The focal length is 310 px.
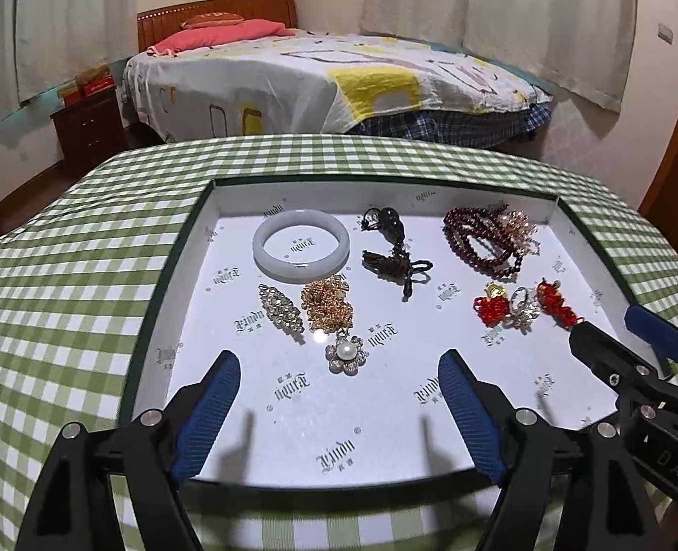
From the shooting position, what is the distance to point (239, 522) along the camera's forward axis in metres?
0.099

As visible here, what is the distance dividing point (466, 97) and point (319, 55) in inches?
15.15

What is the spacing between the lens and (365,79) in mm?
434

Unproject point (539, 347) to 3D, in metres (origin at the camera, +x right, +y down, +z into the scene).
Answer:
(0.132, 0.048, 0.168)

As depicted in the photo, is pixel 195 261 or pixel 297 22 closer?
pixel 195 261

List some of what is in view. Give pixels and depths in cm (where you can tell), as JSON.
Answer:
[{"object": "dark knotted charm", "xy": [392, 262], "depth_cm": 20.5}, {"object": "rhinestone brooch", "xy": [281, 310], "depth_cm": 18.0}, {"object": "shallow white tray", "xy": [290, 428], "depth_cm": 13.4}, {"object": "white jade bangle", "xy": [301, 246]}, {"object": "gold chain", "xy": [328, 305]}, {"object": "bed", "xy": [330, 83], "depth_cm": 40.2}]

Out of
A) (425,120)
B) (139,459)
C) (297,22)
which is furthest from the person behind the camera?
(297,22)

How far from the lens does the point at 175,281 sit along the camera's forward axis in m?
0.164

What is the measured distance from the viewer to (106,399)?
12.9cm

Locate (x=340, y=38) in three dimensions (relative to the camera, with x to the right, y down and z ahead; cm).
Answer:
(0.8, -134.7, 136.8)

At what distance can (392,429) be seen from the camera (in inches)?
5.32

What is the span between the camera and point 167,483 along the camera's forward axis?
0.160ft

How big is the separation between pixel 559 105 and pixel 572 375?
167.1 cm

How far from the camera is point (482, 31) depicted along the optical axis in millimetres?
1130

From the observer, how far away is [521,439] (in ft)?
0.205

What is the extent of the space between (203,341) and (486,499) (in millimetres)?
175

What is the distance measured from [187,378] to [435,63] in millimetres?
1032

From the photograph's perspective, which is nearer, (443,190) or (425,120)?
(443,190)
